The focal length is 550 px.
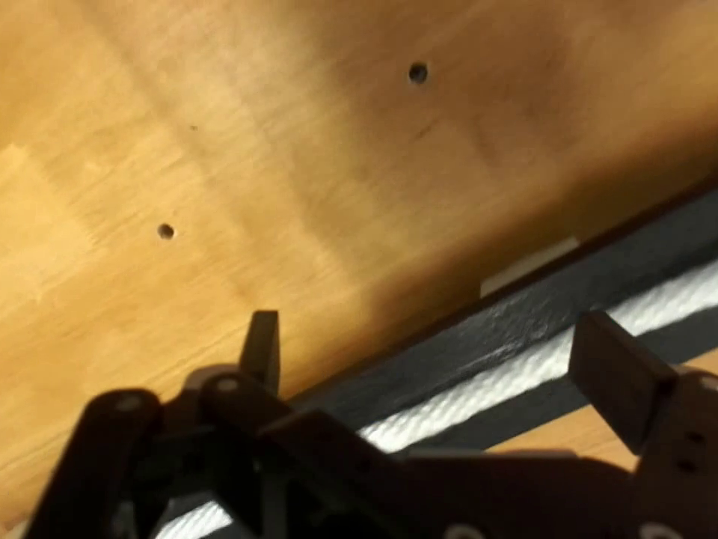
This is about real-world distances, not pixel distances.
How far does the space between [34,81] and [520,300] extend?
28.1 cm

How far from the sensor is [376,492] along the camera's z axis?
0.08m

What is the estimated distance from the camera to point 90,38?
0.28 metres

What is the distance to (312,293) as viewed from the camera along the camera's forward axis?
1.053ft

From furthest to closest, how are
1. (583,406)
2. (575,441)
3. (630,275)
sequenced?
(575,441) → (583,406) → (630,275)

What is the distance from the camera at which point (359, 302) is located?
0.32m

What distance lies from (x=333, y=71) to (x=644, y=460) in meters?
0.23

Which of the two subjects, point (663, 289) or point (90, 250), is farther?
point (90, 250)

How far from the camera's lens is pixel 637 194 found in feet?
0.96

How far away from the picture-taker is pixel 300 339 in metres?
0.33

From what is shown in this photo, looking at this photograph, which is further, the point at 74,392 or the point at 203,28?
the point at 74,392

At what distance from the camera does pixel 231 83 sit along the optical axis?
0.28 metres

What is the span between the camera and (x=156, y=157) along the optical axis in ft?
0.97

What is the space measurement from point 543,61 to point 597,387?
179mm

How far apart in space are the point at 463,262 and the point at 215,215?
0.464 ft

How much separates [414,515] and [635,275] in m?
0.24

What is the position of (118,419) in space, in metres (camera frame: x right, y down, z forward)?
(-0.044, 0.028, 0.099)

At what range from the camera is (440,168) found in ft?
0.96

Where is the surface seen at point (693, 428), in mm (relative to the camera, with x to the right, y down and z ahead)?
(57, 27, 97)

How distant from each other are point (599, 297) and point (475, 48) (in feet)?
0.45

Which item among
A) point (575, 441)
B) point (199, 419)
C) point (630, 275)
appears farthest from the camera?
point (575, 441)

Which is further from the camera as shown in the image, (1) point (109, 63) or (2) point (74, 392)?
(2) point (74, 392)

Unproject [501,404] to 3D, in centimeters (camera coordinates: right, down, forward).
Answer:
(7.7, 7.3, 30.2)
